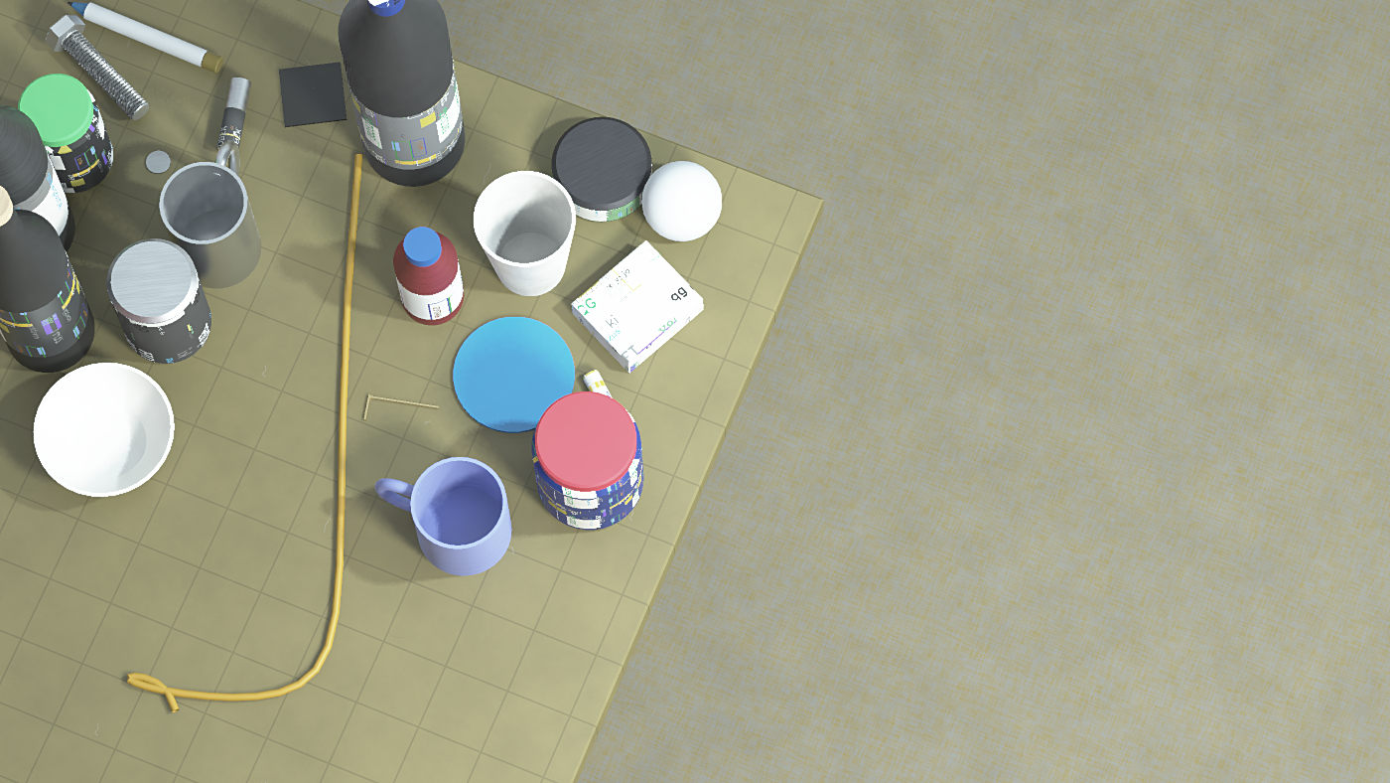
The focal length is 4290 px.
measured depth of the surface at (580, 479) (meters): 3.45
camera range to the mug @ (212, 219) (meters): 3.64
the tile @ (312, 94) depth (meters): 3.67
